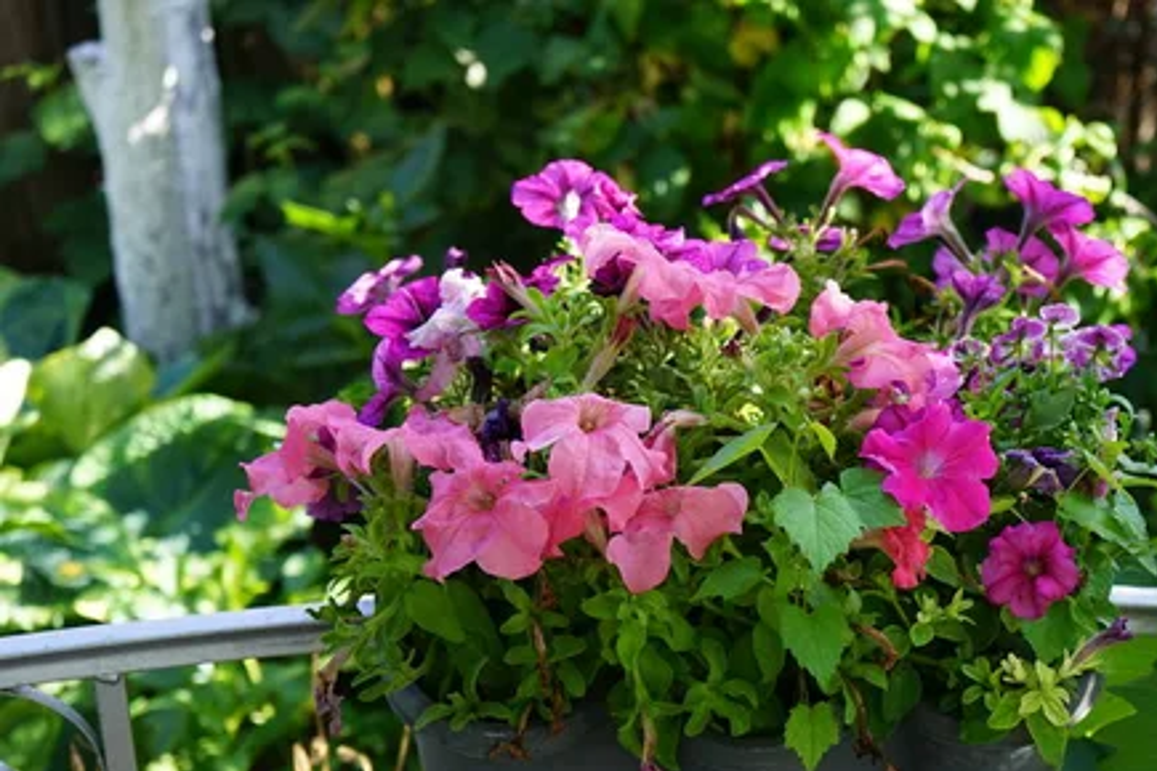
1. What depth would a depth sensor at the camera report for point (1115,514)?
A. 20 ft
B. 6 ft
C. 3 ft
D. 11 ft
B
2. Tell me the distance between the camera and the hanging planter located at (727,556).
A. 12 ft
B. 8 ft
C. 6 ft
C
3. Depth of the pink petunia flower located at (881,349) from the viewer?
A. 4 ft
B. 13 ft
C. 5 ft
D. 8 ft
C
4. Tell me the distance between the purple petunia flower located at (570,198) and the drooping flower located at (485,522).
1 ft
